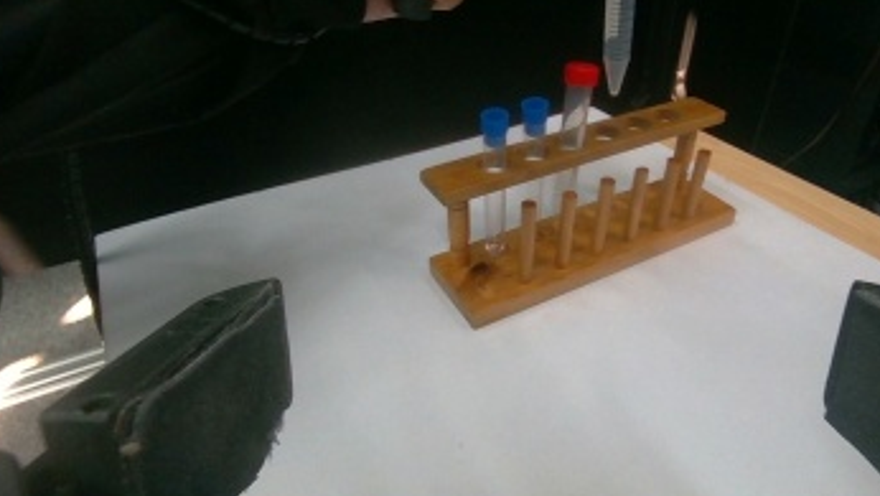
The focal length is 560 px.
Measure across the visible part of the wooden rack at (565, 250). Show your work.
True span ~ 19.2 cm
Opposite edges: (451, 247), (702, 180)
Span in the image = sqrt((702 - 451)**2 + (247 - 180)**2) = 260 px
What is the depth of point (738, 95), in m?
1.462
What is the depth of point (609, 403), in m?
0.310
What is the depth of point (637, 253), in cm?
40.0
